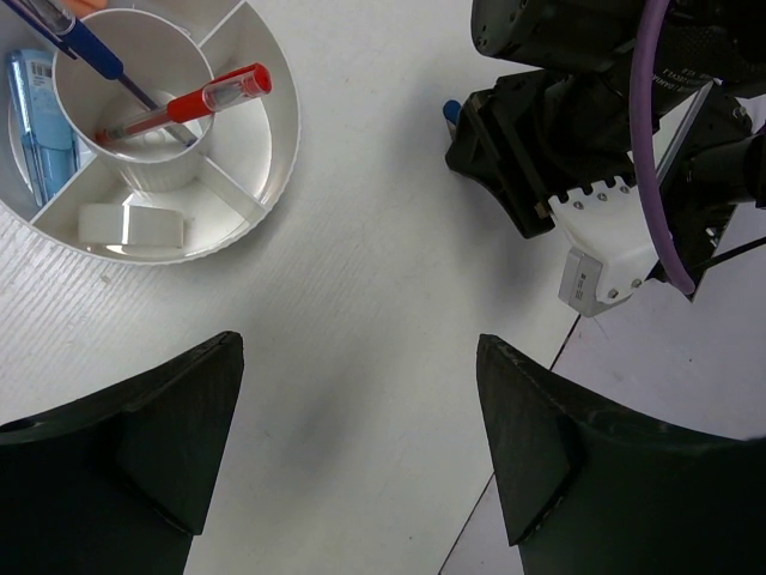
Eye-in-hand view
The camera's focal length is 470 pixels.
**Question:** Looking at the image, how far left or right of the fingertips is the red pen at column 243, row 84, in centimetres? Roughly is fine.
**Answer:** Left: 4 cm.

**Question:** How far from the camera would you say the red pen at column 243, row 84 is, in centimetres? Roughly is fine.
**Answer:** Approx. 18 cm.

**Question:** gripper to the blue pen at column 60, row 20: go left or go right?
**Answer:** Left.

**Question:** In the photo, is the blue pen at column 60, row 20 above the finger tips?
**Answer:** Yes.

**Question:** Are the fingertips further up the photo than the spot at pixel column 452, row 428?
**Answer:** Yes.

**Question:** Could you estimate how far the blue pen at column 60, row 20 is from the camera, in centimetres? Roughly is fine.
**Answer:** Approx. 16 cm.

